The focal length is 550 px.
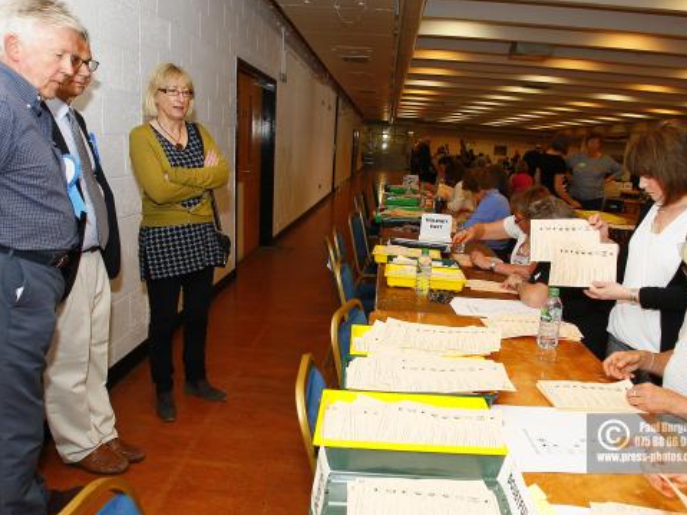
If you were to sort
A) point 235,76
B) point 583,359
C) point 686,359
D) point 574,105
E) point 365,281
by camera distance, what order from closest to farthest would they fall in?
point 686,359, point 583,359, point 365,281, point 235,76, point 574,105

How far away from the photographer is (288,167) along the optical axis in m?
7.76

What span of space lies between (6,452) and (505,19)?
623 centimetres

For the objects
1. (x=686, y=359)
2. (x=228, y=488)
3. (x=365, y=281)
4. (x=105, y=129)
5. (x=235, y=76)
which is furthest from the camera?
(x=235, y=76)

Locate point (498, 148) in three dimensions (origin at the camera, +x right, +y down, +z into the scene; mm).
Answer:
(7930, -5578, 28034)

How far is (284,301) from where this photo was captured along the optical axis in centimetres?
478

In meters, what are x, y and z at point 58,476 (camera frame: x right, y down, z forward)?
(-1.14, 0.88, 2.25)

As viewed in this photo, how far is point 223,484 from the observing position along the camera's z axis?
7.46 feet

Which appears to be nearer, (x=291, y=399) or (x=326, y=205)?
(x=291, y=399)

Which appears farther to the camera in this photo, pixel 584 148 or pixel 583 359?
pixel 584 148

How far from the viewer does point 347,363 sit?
1.64 m

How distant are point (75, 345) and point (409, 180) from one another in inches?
278

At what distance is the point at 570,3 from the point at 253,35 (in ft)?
10.1

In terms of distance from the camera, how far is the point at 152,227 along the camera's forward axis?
2580mm

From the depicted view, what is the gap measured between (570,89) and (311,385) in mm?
11845

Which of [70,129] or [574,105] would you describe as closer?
[70,129]

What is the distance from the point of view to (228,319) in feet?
14.0

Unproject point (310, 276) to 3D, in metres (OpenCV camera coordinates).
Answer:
(-0.34, 0.19, 5.74)

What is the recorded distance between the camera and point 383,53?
7749mm

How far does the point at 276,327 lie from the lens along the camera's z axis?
13.6 ft

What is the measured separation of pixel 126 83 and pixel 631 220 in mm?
6970

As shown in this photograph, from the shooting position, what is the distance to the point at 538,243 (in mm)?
1999

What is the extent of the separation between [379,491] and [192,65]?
3.50 m
